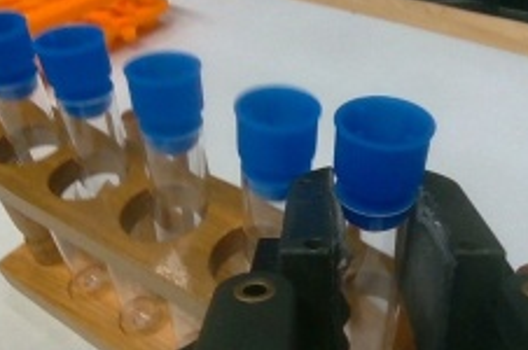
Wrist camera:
What is the true length of the blue cap near 386,127, not its size in pixels? (Unit: millimeters) Roughly is fine.
Answer:
19
